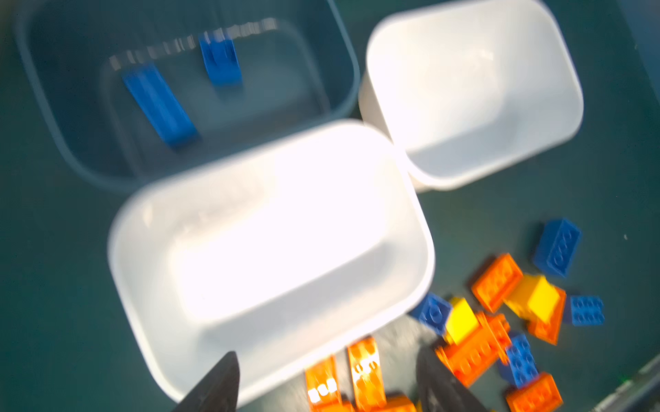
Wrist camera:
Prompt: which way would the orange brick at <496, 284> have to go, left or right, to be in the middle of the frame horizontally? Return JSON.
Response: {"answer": "left"}

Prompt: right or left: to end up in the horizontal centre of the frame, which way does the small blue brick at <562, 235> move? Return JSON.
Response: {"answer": "left"}

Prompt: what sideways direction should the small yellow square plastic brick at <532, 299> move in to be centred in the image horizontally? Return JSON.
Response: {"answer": "left"}

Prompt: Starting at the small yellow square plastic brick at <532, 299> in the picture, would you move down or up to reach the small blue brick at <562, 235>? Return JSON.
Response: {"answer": "up"}

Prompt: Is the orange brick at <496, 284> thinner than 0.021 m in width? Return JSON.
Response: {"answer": false}

